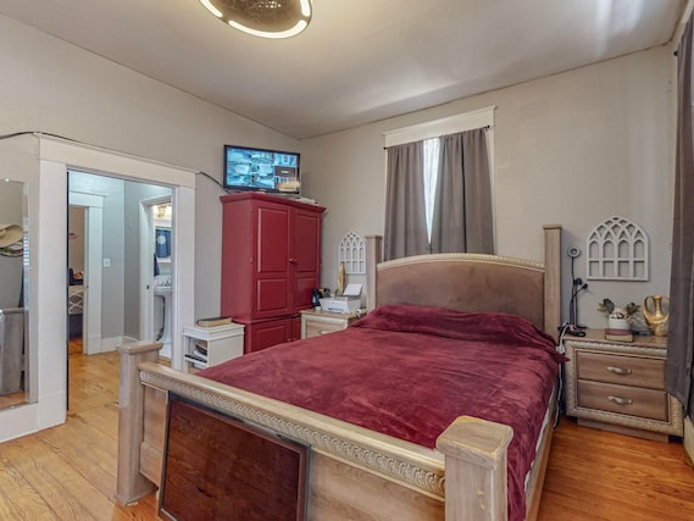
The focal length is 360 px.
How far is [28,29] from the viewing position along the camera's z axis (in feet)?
8.12

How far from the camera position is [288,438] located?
1165mm

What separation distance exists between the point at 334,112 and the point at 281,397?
3112mm

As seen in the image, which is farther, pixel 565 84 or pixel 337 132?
pixel 337 132

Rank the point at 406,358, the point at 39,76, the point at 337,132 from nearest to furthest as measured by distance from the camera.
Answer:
the point at 406,358
the point at 39,76
the point at 337,132

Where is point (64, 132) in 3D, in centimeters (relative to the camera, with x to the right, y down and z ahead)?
(-208, -94, 264)

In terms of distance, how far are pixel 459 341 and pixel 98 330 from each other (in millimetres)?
4562

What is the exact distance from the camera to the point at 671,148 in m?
2.53

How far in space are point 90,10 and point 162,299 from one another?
3.48 metres

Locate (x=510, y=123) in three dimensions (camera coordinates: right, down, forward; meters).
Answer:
(1.45, -1.21, 3.16)

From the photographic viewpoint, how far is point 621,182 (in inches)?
106

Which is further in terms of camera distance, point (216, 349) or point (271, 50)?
point (216, 349)

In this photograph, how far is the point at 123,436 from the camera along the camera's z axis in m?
1.72

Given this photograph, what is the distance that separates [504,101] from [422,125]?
0.76 metres

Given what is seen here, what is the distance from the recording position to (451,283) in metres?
3.04

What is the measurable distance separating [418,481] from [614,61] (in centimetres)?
336

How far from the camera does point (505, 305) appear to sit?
2.83 m

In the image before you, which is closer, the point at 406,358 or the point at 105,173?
the point at 406,358

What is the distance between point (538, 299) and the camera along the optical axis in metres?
2.75

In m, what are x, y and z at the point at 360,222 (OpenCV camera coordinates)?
(0.15, -0.43, 4.06)

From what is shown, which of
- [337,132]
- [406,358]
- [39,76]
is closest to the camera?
[406,358]

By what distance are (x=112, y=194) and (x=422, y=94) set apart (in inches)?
168

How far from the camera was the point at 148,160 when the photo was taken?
122 inches
